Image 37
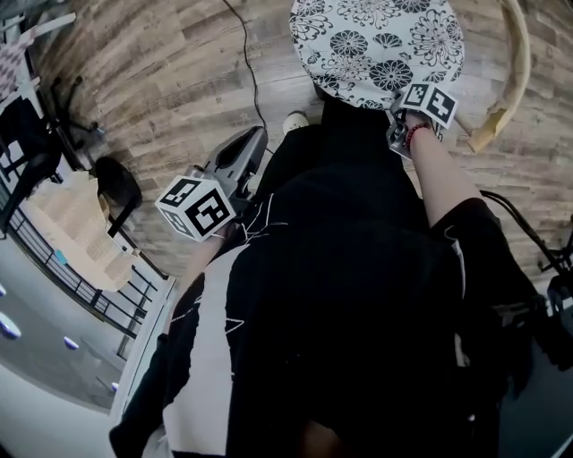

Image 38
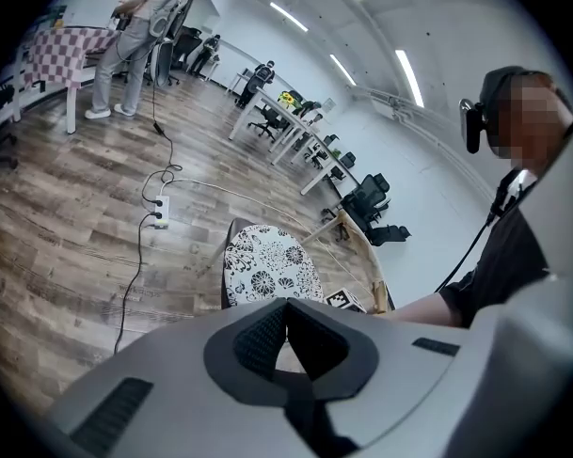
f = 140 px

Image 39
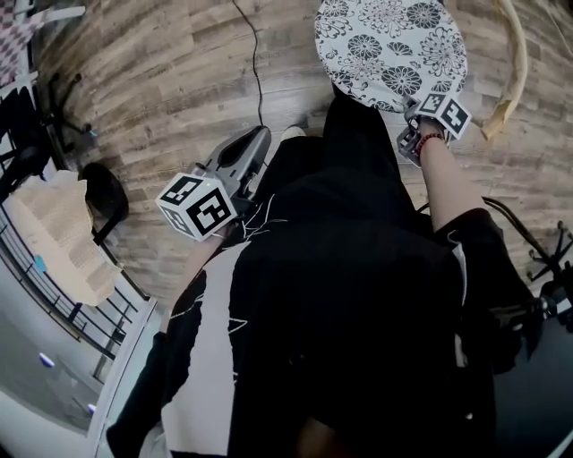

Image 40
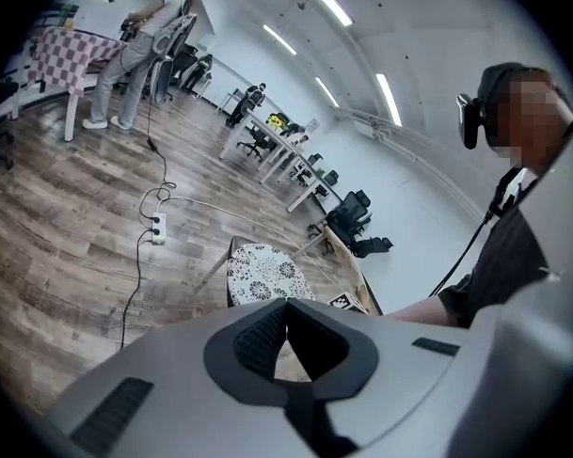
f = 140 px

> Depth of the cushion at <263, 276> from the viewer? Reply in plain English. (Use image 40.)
The cushion at <263, 276> is at a depth of 53 centimeters.
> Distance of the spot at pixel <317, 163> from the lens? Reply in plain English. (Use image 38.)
Looking through the camera, the spot at pixel <317, 163> is about 439 centimeters away.
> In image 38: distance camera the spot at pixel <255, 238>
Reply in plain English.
The range from the camera to the spot at pixel <255, 238> is 50 centimeters.
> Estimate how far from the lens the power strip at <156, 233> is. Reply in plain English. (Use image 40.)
Relative to the camera, the power strip at <156, 233> sits at a depth of 63 centimeters.
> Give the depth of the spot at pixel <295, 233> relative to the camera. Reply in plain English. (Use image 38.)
Along the camera's viewing axis, the spot at pixel <295, 233> is 149 centimeters out.
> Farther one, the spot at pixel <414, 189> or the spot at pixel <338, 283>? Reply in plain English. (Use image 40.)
When the spot at pixel <414, 189> and the spot at pixel <338, 283> are compared by camera distance, the farther is the spot at pixel <414, 189>.
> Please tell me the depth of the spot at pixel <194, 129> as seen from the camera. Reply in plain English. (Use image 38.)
The camera sees the spot at pixel <194, 129> at a depth of 128 centimeters.
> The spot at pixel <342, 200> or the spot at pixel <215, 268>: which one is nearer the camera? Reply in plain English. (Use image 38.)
Checking the spot at pixel <342, 200> against the spot at pixel <215, 268>, the one with less depth is the spot at pixel <215, 268>.
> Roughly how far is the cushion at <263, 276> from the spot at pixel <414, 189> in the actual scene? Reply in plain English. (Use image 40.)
Straight-line distance, the cushion at <263, 276> to the spot at pixel <414, 189>: 403 centimeters.
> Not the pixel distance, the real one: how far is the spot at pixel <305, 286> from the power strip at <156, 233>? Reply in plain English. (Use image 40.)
The direct distance between the spot at pixel <305, 286> and the power strip at <156, 233> works out to 84 centimeters.
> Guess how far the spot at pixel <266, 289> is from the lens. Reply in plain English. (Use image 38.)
The spot at pixel <266, 289> is at a depth of 42 centimeters.
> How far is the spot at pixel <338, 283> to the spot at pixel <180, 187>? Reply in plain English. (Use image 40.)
The estimated distance from the spot at pixel <180, 187> to the spot at pixel <338, 283> is 226 centimeters.
